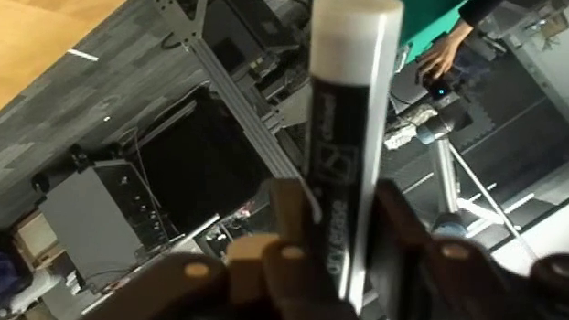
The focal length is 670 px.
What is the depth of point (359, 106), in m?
0.142
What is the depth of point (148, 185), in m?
4.037
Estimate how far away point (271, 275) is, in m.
0.120
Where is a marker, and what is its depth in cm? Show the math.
Location: (355, 15)
Edge pixels: (306, 142), (379, 153)
Size in the image = √((379 − 306)² + (153 − 142)²) = 74 px
Real size ≈ 1.6 cm
Distance = focal length × real size ÷ size in the image = 670 × 1.6 ÷ 74 = 14.5 cm
